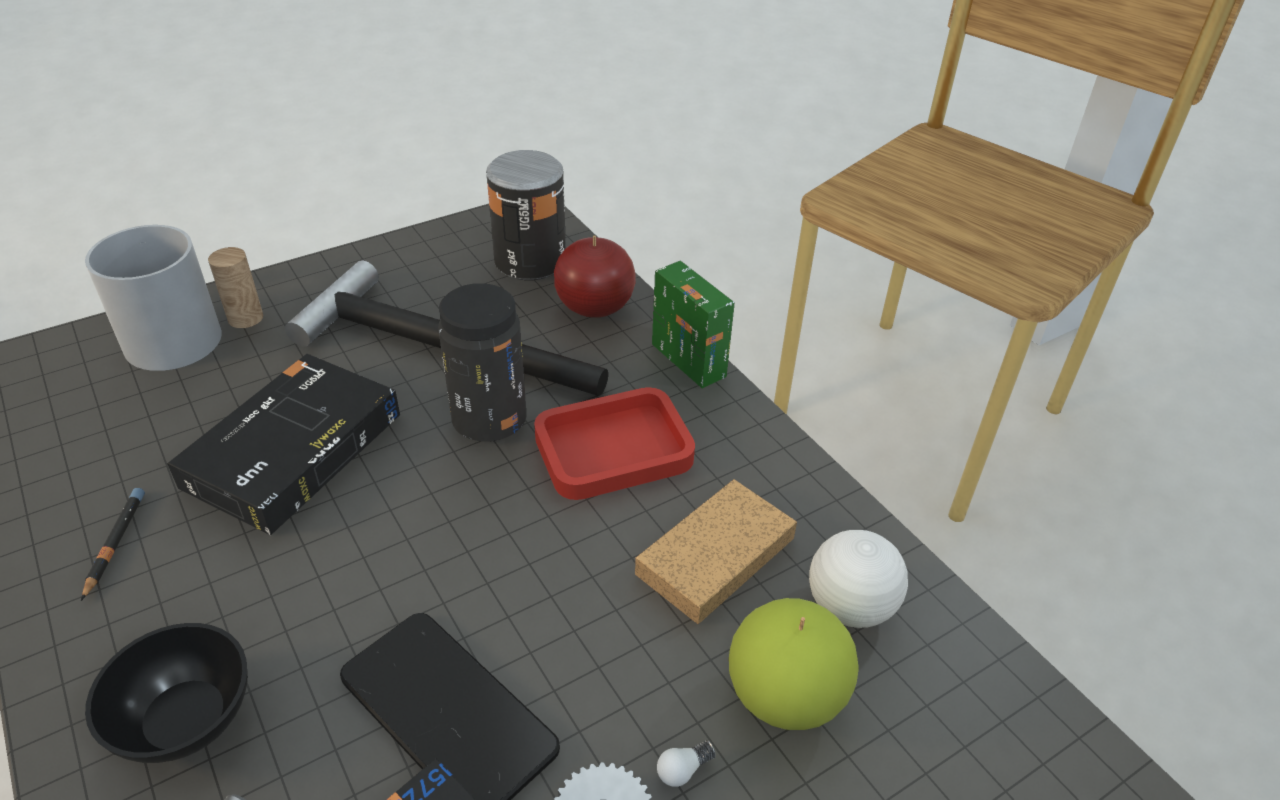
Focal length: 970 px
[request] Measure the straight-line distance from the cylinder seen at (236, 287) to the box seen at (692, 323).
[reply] 42 centimetres
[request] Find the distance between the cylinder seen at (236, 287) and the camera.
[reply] 89 centimetres
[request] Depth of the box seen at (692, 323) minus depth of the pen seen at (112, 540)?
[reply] 12 centimetres
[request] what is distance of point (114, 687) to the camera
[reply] 61 centimetres
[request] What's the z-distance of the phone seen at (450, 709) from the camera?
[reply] 62 centimetres
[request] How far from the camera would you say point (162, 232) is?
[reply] 87 centimetres
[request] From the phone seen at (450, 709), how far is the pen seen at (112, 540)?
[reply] 30 centimetres
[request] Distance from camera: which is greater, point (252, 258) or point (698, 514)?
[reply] point (252, 258)
